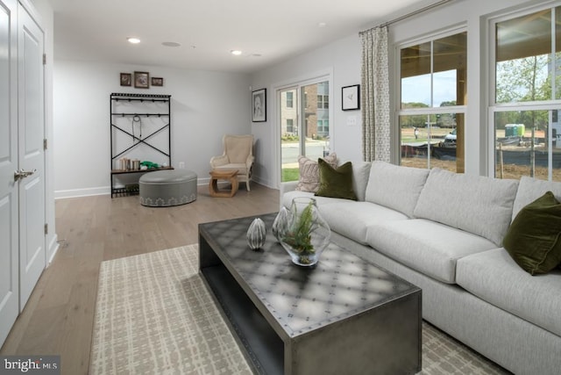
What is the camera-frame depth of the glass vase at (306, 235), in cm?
176.5
